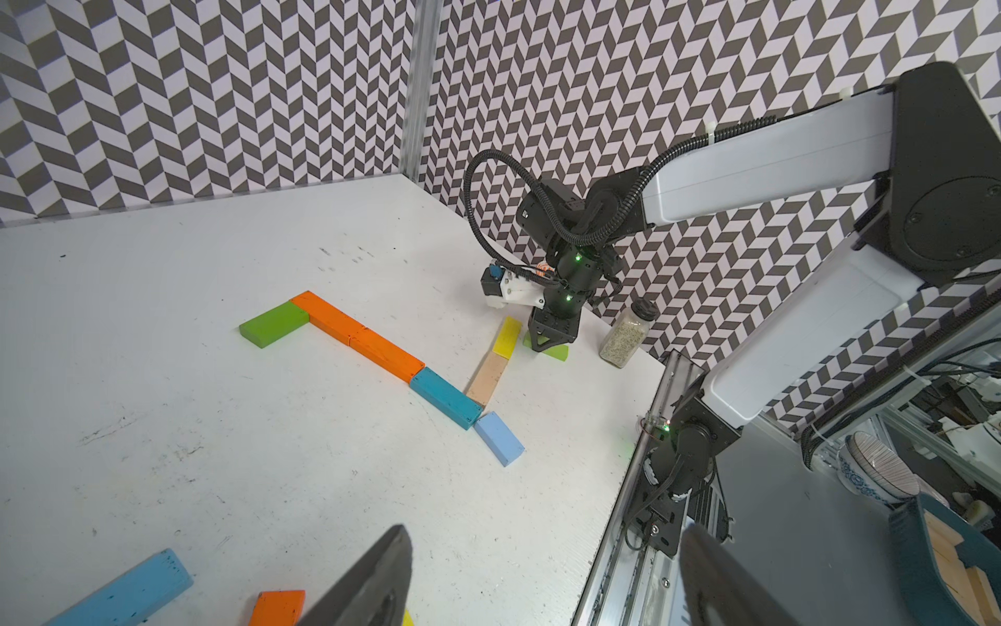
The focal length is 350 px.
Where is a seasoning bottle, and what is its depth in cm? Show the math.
Pixel: (634, 322)
Edge pixels: (610, 362), (648, 299)
Apparent span = √((648 - 610)² + (362 - 299)²) = 74 px
Physical span ≈ 11.8 cm
Depth = focal length · physical span / apparent span = 350 · 11.8 / 74 = 55.8 cm
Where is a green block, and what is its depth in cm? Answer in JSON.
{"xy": [272, 324], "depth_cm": 40.3}
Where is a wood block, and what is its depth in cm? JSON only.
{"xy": [279, 605], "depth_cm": 25.2}
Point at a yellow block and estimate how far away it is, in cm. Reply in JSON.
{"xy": [509, 333], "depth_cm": 55.5}
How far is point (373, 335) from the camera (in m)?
0.443
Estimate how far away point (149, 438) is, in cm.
29.8
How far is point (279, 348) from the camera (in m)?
0.398
